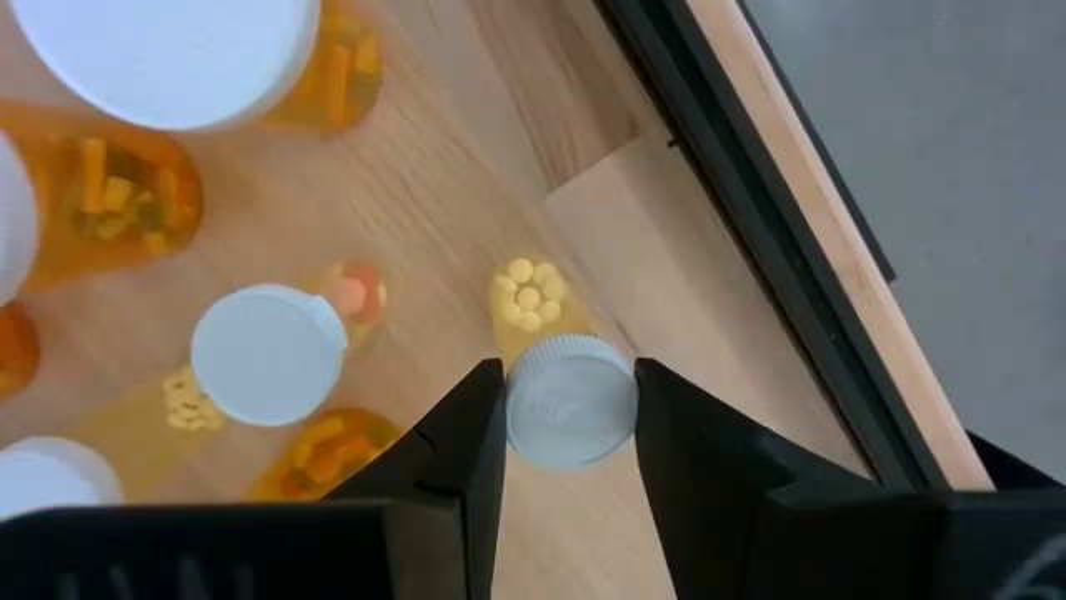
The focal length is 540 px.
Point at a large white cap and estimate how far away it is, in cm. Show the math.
Pixel: (572, 384)
Opposite edges: (572, 335), (572, 467)
Size in pixels = 467 − 335 = 132 px
Real size ≈ 2.4 cm
Depth = focal length × real size ÷ size in pixels = 540 × 2.4 ÷ 132 = 9.8 cm
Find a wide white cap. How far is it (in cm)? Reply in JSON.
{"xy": [184, 65], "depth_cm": 8.4}
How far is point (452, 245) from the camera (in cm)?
15.8
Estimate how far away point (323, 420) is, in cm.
16.4
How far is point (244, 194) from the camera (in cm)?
15.2
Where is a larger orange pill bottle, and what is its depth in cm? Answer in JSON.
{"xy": [102, 207], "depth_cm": 13.7}
